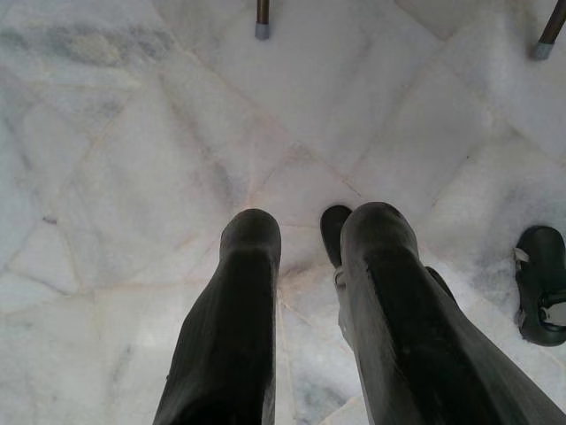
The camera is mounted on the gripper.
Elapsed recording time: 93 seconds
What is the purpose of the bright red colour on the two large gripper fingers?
The fingers are black, not red.
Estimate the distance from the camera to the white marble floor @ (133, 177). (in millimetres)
Somewhere near 652 mm.
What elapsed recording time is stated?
The stated elapsed recording time is 93 seconds.
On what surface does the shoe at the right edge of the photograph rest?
On the tiled floor.
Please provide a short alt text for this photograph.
Two dark gripper fingers extend over a pale stone floor with footwear nearby.
